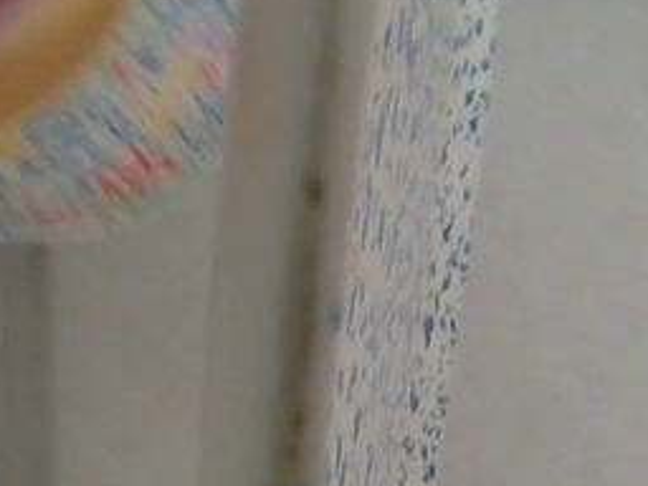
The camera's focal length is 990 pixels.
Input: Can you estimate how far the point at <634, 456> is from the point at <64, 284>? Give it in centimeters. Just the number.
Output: 43
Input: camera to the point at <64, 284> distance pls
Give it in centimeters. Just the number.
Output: 76
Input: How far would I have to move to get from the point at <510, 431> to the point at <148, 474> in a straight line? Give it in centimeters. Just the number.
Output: 26
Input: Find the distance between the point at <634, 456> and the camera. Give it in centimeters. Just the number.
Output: 69
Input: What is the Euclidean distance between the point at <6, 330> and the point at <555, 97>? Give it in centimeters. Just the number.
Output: 45
